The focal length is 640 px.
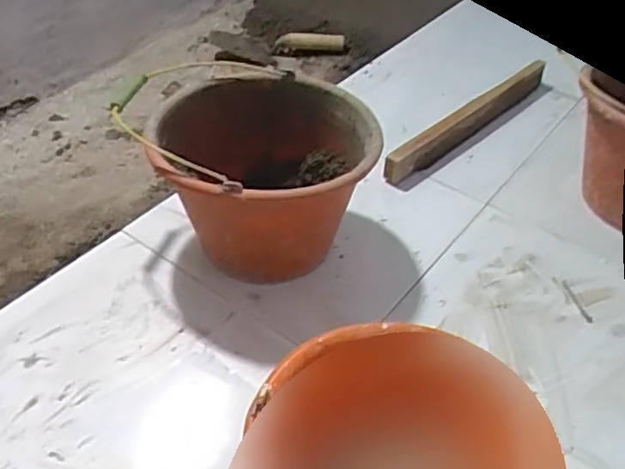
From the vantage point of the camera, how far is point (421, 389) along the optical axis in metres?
0.557

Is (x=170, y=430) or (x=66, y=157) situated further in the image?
(x=66, y=157)

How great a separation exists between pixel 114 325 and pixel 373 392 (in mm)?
408

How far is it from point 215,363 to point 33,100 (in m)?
0.774

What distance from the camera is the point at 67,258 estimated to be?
962 millimetres

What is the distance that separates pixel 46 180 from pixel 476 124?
2.537ft

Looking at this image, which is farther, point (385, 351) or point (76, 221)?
point (76, 221)

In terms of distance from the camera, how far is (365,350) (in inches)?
21.97

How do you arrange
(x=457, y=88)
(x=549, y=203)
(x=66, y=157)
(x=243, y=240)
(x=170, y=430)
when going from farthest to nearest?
1. (x=457, y=88)
2. (x=66, y=157)
3. (x=549, y=203)
4. (x=243, y=240)
5. (x=170, y=430)

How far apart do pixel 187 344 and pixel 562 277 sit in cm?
53.0

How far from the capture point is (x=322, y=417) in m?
0.583

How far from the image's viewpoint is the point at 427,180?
108.5cm

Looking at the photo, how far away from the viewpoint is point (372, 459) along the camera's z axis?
576 millimetres

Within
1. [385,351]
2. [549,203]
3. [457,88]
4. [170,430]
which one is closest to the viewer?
[385,351]

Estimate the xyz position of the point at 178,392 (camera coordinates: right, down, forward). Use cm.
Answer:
(-15.8, 18.6, 75.3)

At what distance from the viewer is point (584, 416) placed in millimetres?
751

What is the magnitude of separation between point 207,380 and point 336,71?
0.833 metres

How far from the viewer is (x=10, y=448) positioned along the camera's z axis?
0.696 meters

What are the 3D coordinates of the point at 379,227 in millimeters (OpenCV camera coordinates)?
(101, -11, 962)

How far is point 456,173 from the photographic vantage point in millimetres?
1114

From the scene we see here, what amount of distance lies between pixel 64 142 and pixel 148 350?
564 mm

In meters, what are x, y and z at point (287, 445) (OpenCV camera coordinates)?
(-0.023, 0.194, 0.590)

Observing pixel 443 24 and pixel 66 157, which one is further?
pixel 443 24
